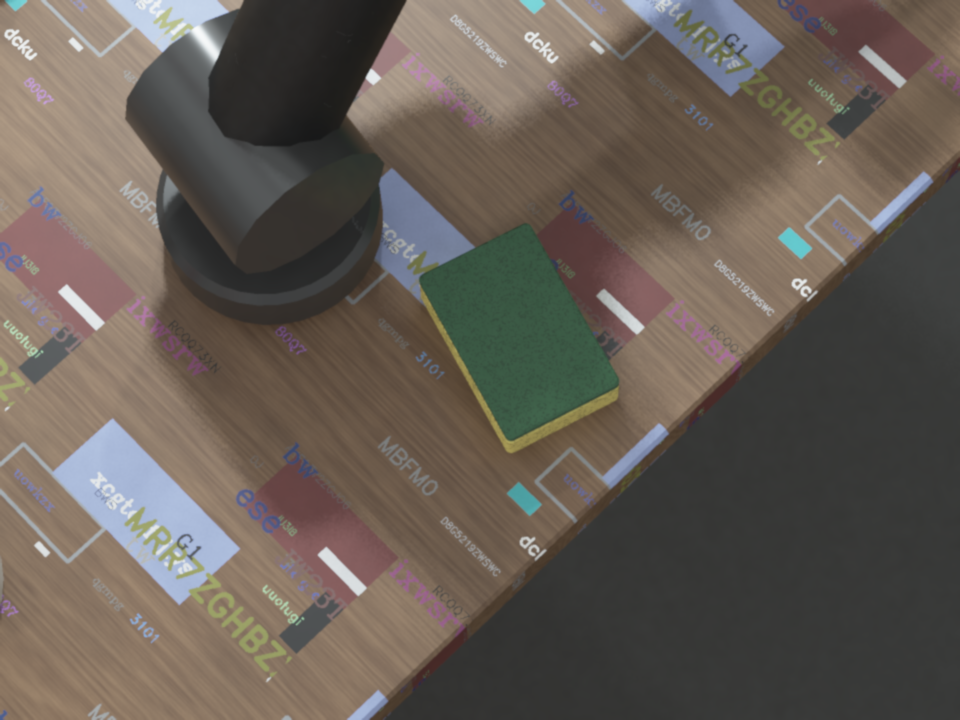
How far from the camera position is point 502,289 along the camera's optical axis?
129.2 centimetres

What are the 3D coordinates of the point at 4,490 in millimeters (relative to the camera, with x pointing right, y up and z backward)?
(-220, -61, -1292)

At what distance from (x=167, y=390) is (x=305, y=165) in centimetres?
16.7

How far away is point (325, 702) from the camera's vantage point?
1.257 metres

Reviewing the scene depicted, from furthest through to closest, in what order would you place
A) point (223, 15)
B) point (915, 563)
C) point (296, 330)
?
point (915, 563)
point (296, 330)
point (223, 15)

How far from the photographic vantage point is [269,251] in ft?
4.041

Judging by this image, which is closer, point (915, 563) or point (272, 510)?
point (272, 510)

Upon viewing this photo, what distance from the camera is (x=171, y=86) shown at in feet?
3.969

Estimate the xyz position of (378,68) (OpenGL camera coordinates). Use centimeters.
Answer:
(-4.9, 14.2, -135.8)

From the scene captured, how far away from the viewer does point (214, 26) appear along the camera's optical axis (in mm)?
1214

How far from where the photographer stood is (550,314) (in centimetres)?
128.8

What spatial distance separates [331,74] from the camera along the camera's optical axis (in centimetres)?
115.8

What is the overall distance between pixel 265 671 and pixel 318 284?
0.179m

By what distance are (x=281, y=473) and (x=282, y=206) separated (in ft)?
0.497

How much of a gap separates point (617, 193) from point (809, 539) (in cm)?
68.8

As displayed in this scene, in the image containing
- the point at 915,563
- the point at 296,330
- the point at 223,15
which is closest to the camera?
the point at 223,15

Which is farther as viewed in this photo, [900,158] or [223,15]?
[900,158]

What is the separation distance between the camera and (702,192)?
1334mm

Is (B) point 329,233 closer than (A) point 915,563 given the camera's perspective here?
Yes

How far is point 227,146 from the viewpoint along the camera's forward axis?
1.198 meters

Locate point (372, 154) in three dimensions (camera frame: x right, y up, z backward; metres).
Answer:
(-0.047, 0.090, -1.215)

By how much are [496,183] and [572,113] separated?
0.170ft

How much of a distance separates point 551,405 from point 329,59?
0.213m
